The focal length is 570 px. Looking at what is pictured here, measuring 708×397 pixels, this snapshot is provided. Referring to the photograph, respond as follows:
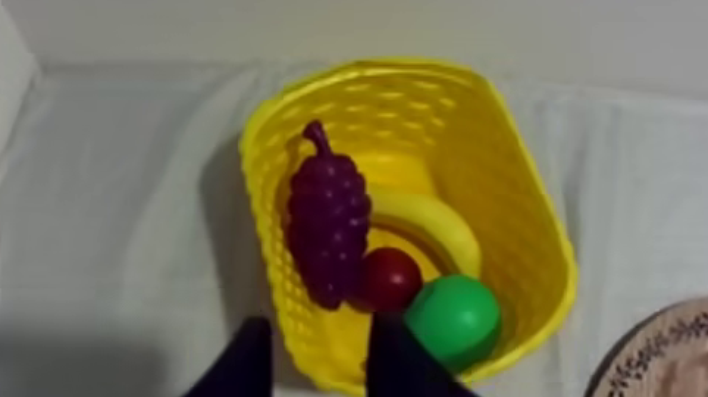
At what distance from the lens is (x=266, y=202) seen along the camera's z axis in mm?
377

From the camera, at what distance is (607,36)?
506mm

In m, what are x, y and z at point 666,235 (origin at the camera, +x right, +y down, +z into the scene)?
(0.300, 0.036, 0.485)

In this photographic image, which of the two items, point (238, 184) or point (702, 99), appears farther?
point (702, 99)

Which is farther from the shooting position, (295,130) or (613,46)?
(613,46)

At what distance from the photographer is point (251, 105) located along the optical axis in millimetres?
532

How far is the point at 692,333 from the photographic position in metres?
0.435

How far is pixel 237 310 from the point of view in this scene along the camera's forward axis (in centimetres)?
44.0

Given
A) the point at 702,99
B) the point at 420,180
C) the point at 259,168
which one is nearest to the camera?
the point at 259,168

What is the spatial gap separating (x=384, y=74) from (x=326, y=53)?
0.124 m

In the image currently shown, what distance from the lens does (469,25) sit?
505 mm

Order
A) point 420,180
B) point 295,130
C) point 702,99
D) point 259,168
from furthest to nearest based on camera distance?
1. point 702,99
2. point 420,180
3. point 295,130
4. point 259,168

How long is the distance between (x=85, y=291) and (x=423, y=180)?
306 mm

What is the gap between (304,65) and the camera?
1.792 feet

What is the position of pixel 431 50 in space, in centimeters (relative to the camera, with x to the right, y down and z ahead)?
(7.5, -14.1, 53.1)

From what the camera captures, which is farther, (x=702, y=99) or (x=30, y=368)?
(x=702, y=99)

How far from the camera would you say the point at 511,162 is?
399 mm

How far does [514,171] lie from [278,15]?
25.2 centimetres

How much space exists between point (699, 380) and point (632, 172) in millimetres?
211

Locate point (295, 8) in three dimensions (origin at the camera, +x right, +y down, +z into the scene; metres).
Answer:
(-0.050, -0.170, 0.486)

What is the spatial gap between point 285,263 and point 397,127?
6.71 inches

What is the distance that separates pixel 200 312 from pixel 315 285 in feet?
0.353

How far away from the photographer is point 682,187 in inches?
20.14
